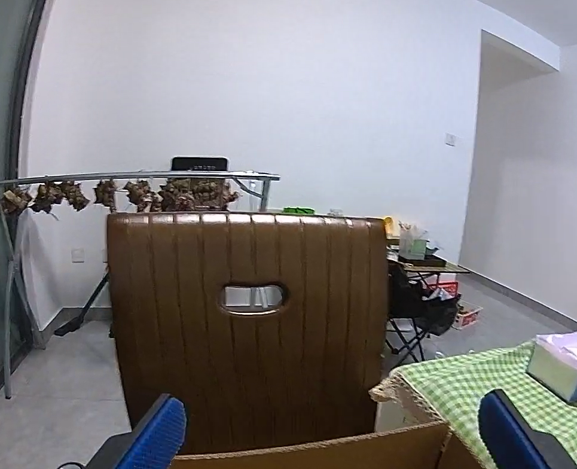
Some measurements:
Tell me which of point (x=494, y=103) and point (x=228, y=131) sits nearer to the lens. point (x=228, y=131)
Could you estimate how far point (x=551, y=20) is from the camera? about 218 centimetres
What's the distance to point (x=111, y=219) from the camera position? about 43 centimetres
